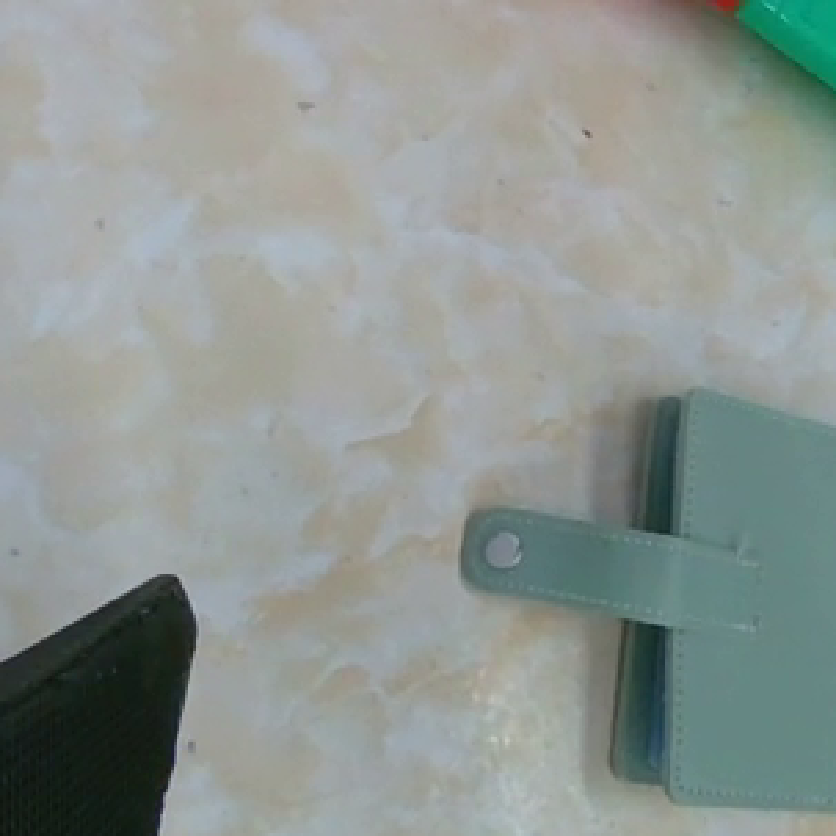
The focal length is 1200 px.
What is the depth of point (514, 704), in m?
0.297
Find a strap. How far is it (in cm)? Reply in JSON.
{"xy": [641, 578], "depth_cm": 29.2}
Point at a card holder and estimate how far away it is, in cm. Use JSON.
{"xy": [740, 580], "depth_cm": 30.3}
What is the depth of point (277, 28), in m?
0.315
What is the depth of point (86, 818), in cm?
10.6
